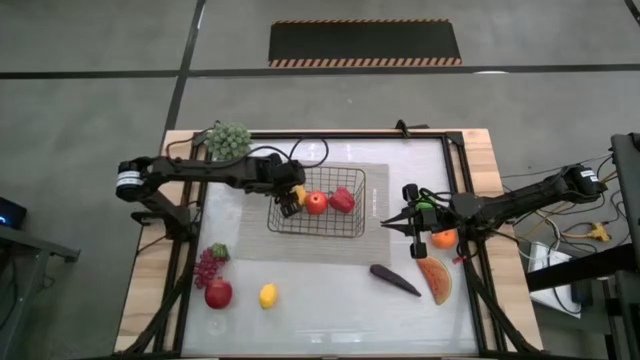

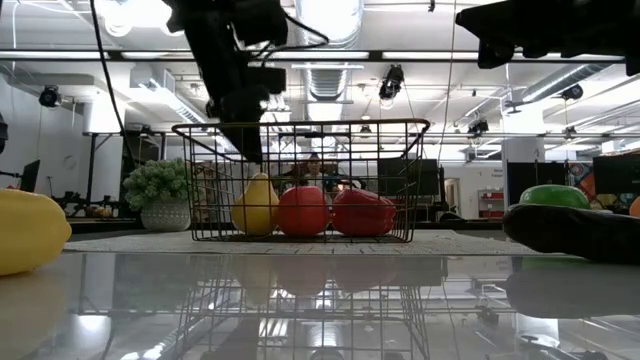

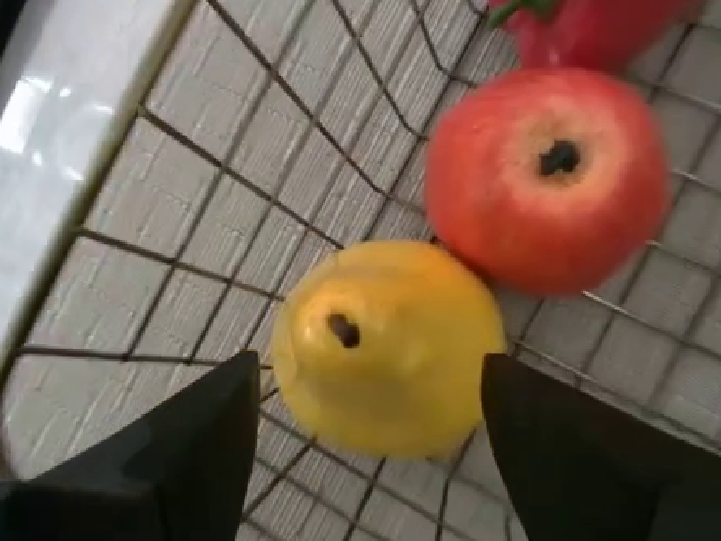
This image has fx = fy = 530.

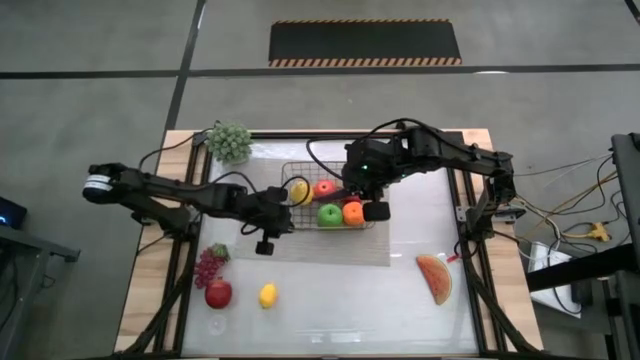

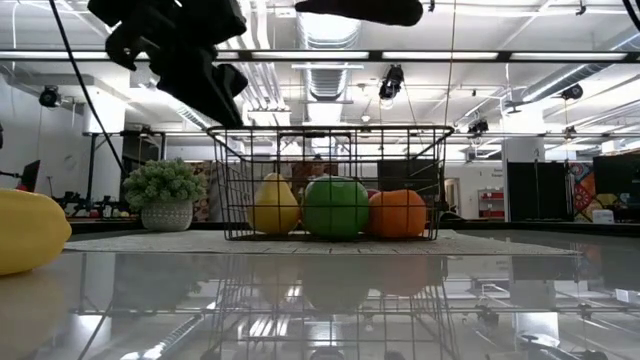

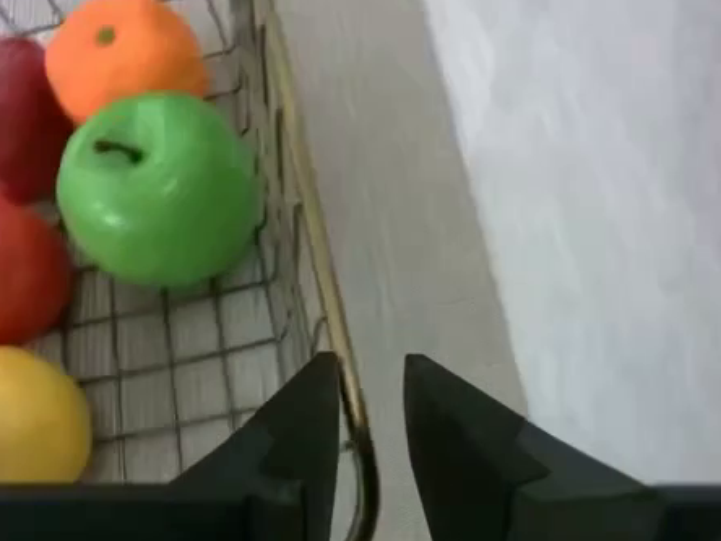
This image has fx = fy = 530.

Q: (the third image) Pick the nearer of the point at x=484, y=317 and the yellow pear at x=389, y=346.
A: yellow pear at x=389, y=346
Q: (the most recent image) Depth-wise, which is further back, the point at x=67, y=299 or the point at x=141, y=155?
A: point at x=67, y=299
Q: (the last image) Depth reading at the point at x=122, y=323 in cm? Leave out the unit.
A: 23.0
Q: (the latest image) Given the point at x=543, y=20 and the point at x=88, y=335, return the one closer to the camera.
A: point at x=88, y=335
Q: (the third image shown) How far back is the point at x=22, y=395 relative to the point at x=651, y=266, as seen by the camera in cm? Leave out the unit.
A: 3.2
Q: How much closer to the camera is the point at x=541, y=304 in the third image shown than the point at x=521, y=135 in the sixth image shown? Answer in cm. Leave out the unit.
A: 6.1
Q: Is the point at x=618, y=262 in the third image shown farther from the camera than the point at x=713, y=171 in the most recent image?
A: Nope.
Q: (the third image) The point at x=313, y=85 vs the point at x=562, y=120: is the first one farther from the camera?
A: Yep.
